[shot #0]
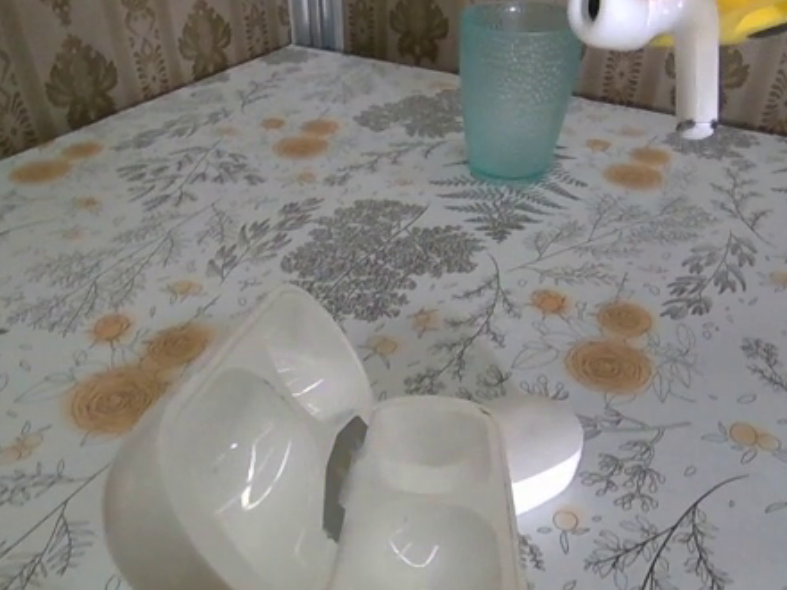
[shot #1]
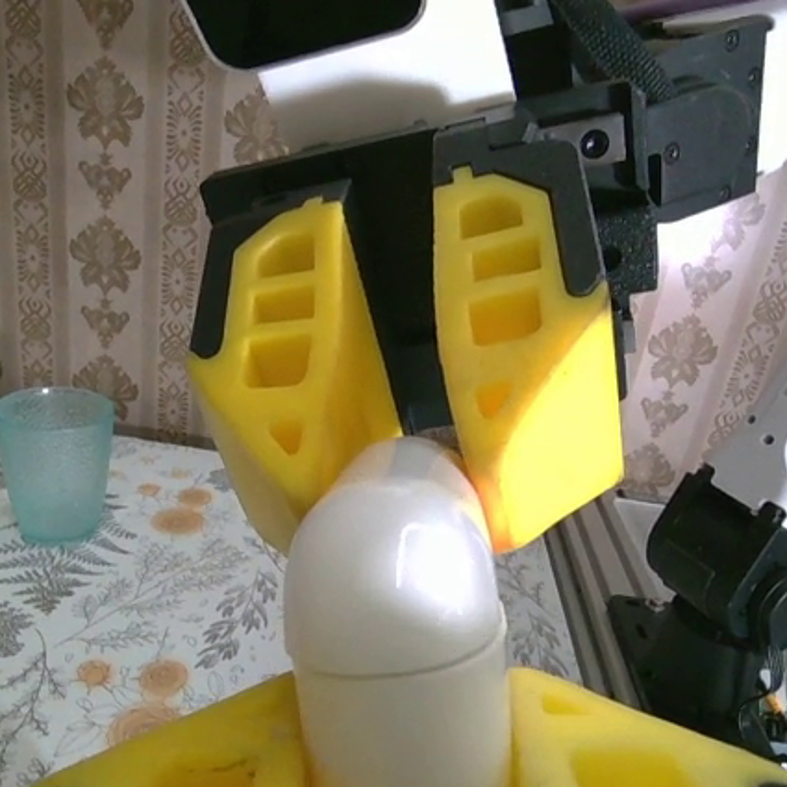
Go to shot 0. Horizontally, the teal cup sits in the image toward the right.
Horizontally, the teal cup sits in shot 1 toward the left.
